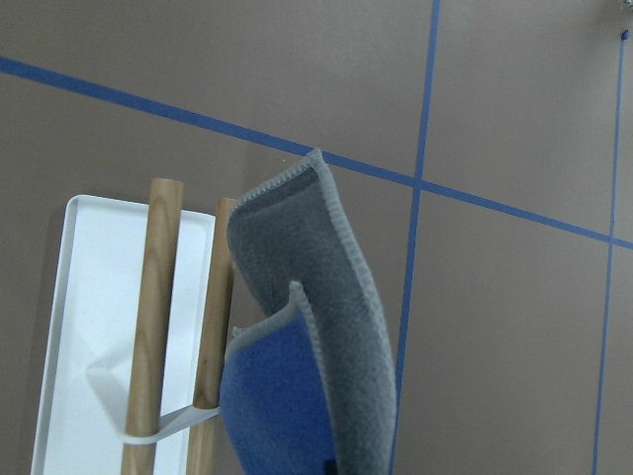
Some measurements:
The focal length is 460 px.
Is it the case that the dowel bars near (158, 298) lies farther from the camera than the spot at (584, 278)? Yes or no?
No.
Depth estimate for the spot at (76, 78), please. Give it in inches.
12
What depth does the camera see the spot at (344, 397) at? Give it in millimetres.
111
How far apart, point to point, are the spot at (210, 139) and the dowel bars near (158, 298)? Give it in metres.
0.23
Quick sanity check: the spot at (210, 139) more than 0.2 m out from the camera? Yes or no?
Yes.
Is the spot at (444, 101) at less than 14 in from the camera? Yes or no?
No.
